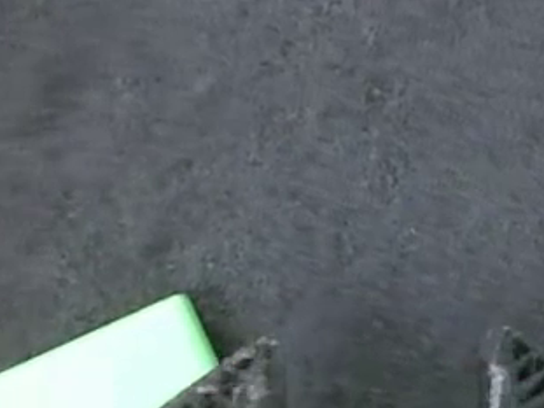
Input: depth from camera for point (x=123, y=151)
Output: Looks like 143 mm.
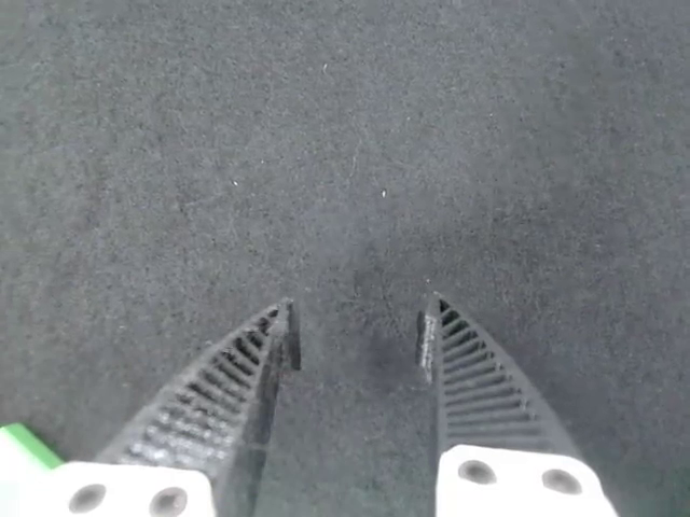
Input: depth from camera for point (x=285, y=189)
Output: Looks like 162 mm.
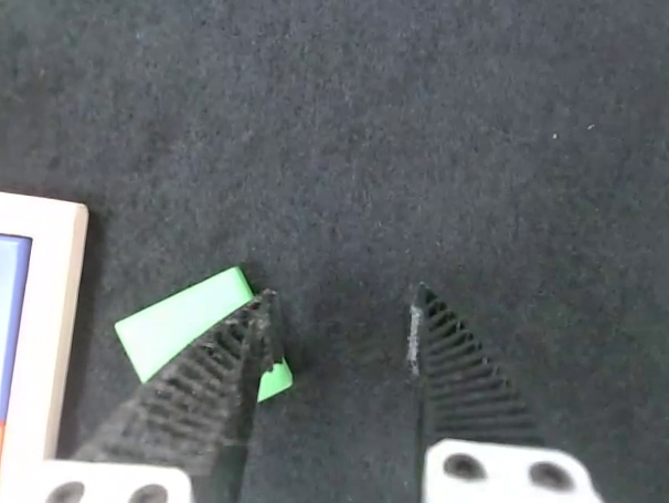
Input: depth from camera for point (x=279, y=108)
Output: Looks like 140 mm.
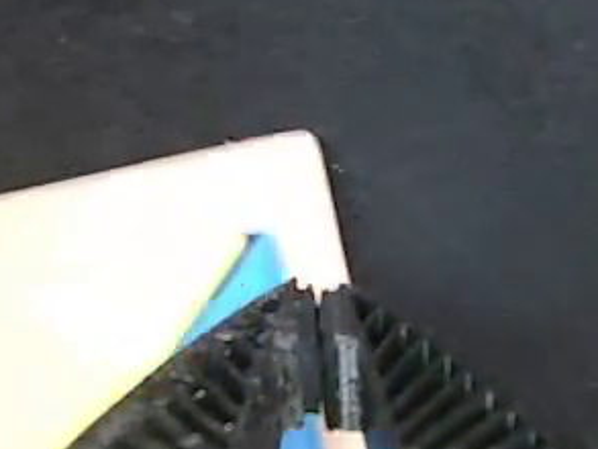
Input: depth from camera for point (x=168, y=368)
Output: Looks like 111 mm.
